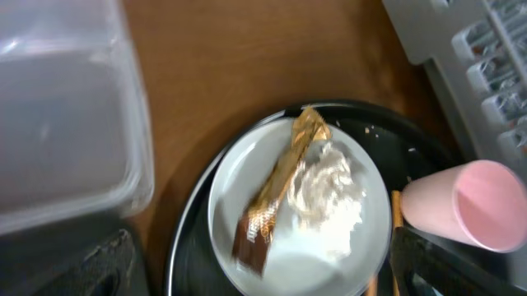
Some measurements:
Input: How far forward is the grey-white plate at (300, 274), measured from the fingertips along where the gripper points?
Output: 11.2cm or so.
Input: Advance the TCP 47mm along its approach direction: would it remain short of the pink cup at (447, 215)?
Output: yes
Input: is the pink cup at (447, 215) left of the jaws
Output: no
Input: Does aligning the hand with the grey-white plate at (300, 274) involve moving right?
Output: yes
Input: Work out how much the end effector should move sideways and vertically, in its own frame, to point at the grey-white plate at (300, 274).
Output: Move the gripper 3.7cm right and 15.6cm down.
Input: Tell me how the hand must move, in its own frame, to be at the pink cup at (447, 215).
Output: You'd move 16.1cm right, 8.1cm down and 11.2cm forward.
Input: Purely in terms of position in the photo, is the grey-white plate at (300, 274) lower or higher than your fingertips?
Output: The grey-white plate at (300, 274) is lower in the photo.
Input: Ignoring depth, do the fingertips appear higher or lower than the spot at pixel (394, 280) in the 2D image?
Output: The fingertips are higher in the 2D image.
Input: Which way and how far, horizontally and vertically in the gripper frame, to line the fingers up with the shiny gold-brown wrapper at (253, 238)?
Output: Go 0.9cm left and 10.2cm down.
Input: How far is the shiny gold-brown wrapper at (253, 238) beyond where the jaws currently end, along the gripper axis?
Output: 10.5cm or so.
